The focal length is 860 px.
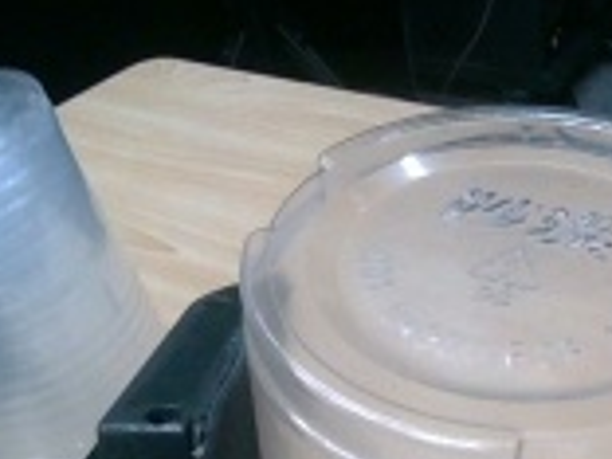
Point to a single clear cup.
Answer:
(519, 425)

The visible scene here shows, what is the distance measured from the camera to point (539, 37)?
5.291 ft

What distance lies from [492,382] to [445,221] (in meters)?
0.020

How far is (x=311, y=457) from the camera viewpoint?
0.067m

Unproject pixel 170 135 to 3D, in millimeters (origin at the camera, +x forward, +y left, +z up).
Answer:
(602, 88, 62)

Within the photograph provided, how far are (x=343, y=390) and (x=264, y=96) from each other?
577mm

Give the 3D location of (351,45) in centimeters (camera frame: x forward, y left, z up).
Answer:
(169.8, -9.5, 35.6)

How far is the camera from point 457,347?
0.065 m

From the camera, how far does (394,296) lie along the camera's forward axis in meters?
0.071

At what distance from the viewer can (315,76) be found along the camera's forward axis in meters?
1.692

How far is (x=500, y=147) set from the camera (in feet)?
0.273

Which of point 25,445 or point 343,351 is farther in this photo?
point 25,445

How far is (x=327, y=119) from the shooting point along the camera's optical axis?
580 millimetres

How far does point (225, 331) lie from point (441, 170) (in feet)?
0.084

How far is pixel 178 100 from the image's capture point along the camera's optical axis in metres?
0.651

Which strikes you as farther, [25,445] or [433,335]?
[25,445]
